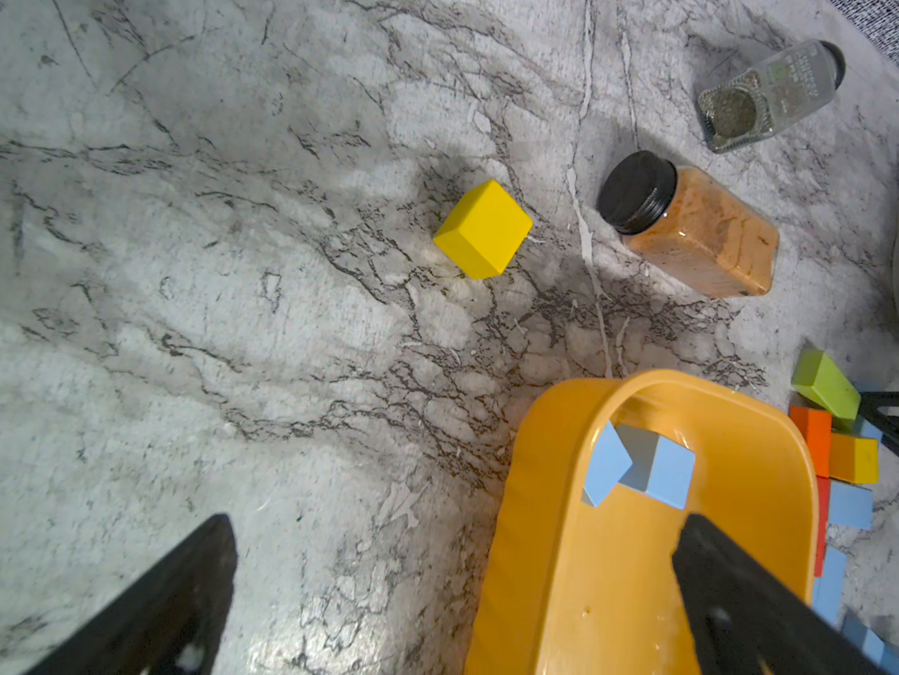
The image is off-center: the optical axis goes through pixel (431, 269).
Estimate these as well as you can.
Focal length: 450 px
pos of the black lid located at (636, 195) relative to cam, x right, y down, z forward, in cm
(9.8, -4.3, 23.4)
